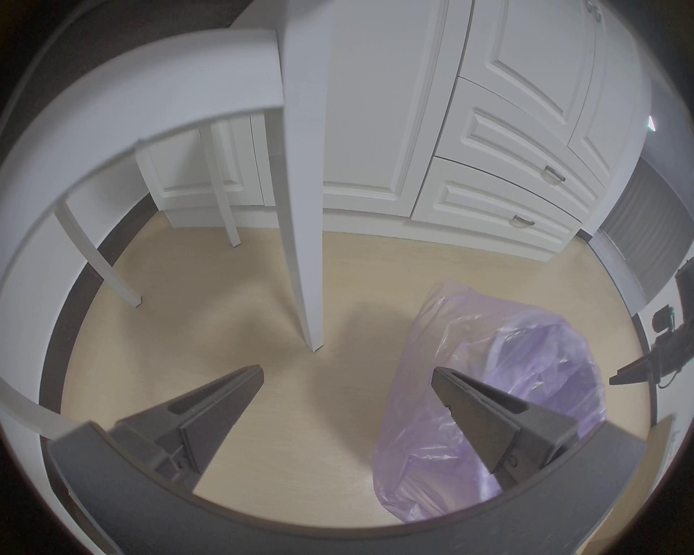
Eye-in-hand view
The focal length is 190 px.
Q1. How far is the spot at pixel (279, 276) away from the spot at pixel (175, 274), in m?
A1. 0.309 m

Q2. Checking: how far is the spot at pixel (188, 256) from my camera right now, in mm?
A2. 442 mm

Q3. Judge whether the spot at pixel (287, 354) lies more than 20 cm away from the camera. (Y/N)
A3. Y

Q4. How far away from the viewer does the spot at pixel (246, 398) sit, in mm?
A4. 76 mm

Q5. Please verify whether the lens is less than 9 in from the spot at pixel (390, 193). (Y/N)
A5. N

